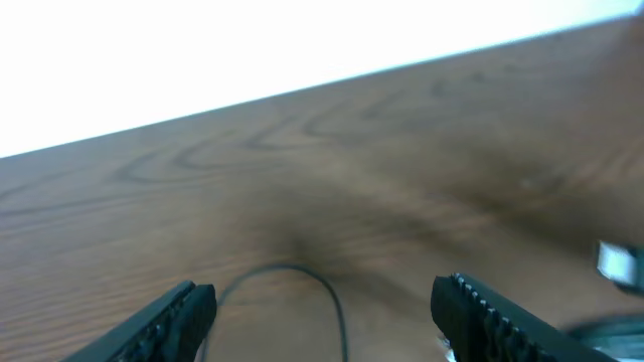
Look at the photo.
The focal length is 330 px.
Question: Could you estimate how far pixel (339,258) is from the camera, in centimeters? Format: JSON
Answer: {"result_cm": 39.9}

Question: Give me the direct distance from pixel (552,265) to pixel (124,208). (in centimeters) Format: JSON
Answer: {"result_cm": 55.9}

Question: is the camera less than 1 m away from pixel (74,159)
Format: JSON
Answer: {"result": true}

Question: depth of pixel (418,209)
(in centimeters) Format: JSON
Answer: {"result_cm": 44.0}

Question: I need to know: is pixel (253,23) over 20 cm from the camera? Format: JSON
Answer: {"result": true}

